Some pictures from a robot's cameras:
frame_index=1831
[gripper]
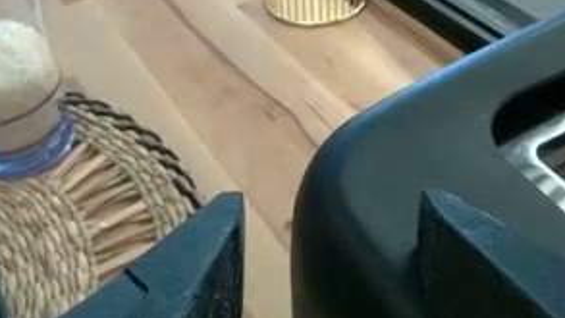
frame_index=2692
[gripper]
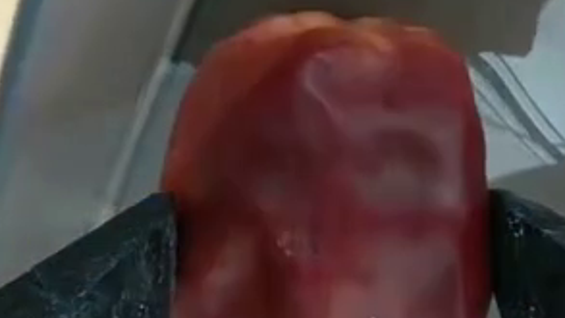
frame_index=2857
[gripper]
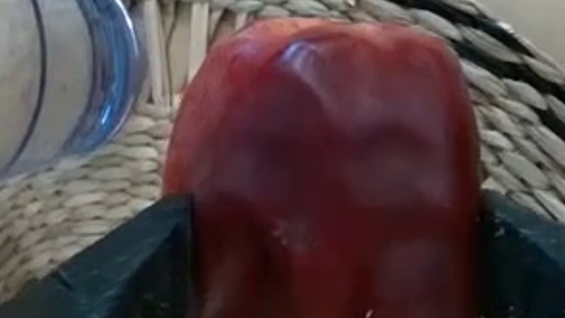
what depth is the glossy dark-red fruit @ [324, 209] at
It's roughly 3.7 in from the lens.
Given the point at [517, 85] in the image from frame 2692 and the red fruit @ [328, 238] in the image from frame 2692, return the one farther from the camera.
The point at [517, 85] in the image from frame 2692 is the more distant one.
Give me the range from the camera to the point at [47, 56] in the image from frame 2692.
That's 5.2 in.
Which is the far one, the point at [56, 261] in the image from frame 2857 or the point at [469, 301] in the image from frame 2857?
Looks like the point at [56, 261] in the image from frame 2857.
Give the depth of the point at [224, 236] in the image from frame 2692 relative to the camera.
Estimated at 3.9 in.
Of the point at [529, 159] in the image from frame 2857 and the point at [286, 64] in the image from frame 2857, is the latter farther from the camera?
nope
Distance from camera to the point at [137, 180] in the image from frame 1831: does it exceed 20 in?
nope
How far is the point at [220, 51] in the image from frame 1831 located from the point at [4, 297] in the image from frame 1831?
roughly 6.7 in
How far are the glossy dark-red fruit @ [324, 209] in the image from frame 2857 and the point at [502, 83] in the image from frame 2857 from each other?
Around 3.0 in, point to point.
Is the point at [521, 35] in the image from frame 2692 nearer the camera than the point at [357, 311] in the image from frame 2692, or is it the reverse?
That would be the point at [357, 311] in the image from frame 2692.
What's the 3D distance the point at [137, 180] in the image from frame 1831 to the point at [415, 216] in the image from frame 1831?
Looks like 7.8 in.
